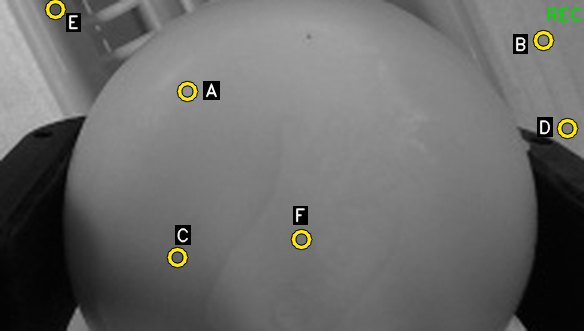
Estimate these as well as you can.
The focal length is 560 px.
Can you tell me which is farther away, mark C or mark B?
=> mark B
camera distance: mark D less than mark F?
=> no
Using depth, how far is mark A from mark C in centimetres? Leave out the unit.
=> 2.1
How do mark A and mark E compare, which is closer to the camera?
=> mark A
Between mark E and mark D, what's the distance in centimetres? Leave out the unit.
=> 13.5
